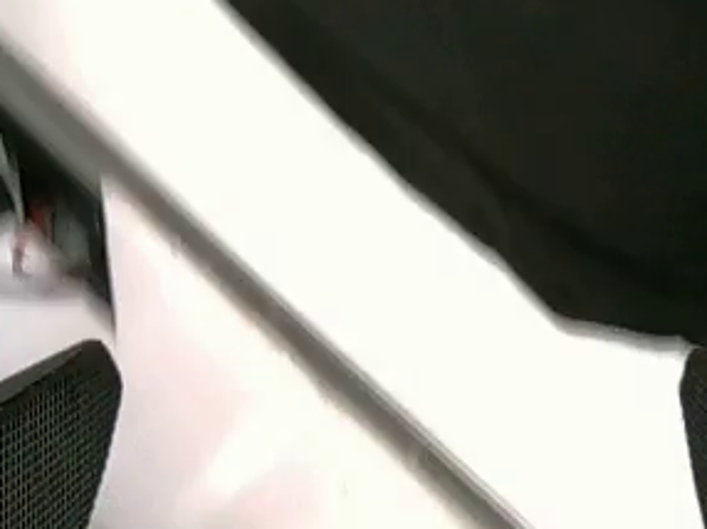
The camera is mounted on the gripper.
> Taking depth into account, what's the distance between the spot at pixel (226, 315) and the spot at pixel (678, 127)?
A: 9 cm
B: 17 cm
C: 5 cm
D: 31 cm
D
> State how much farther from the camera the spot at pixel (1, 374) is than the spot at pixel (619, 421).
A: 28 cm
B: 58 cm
B
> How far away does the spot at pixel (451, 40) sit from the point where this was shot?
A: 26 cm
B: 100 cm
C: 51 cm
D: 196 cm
A
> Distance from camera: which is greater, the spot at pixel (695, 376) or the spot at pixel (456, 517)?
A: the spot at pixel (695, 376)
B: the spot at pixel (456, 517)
B
